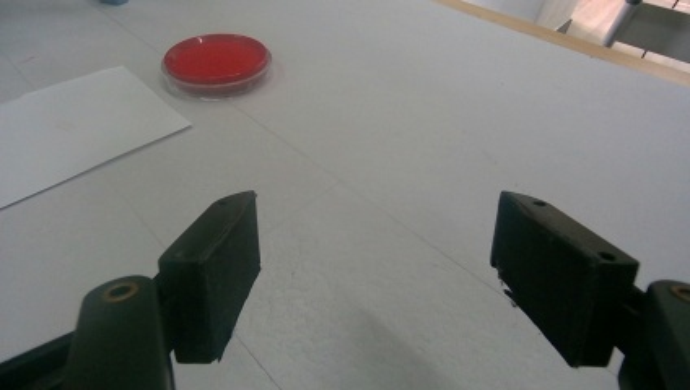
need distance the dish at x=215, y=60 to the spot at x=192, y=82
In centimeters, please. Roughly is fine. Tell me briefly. 3 cm
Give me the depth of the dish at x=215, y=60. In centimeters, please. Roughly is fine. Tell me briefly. 26 cm.
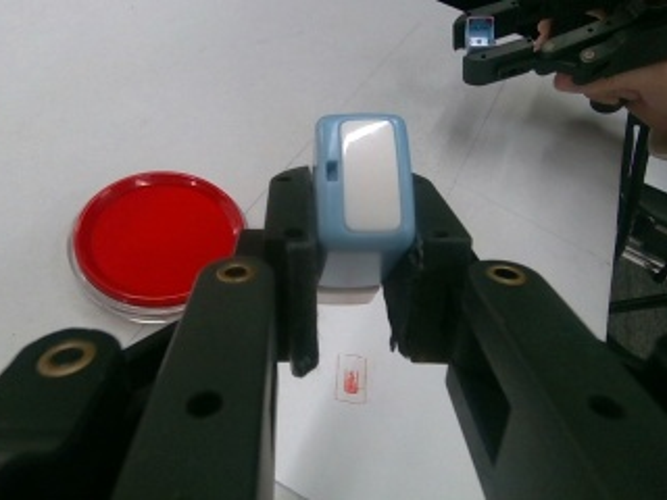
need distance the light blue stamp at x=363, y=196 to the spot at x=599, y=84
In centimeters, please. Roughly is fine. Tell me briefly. 27 cm
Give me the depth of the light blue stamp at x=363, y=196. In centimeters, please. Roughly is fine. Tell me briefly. 9 cm.
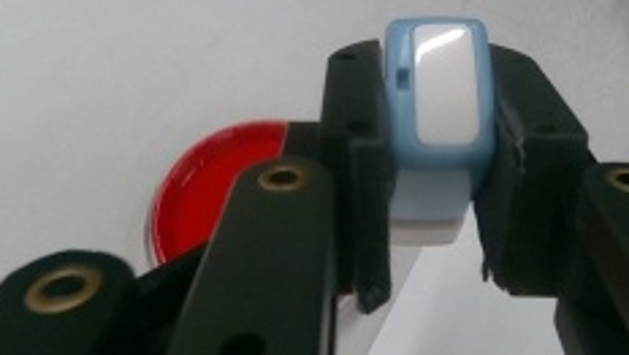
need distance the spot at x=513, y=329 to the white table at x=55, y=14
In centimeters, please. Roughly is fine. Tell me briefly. 23 cm
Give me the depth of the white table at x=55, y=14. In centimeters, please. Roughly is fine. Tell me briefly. 27 cm.
